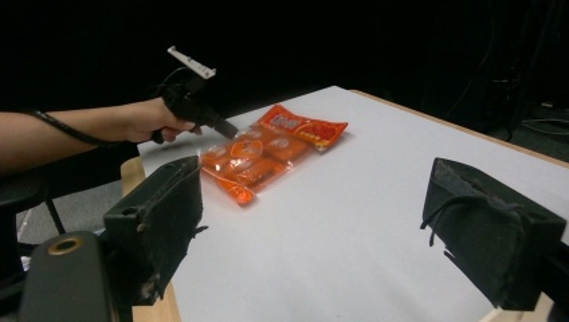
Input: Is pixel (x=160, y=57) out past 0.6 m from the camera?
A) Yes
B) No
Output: A) Yes
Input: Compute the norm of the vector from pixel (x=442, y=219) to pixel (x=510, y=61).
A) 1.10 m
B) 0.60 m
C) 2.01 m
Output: C) 2.01 m
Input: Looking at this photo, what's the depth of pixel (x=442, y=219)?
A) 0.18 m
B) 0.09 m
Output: B) 0.09 m
